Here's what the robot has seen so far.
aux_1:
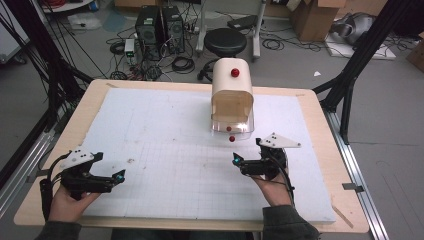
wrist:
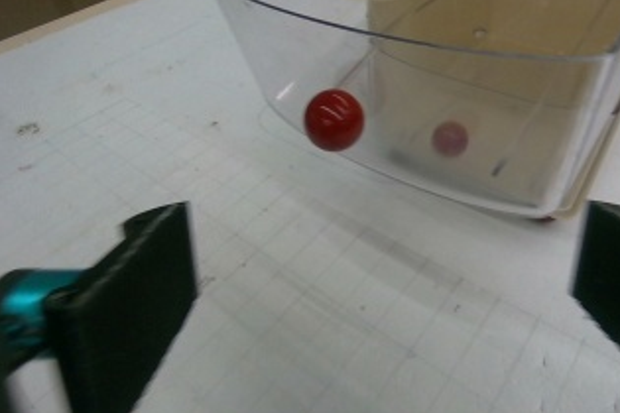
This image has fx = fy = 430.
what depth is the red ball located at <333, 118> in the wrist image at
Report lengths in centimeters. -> From where the picture was taken, the red ball located at <333, 118> in the wrist image is about 12 cm away.
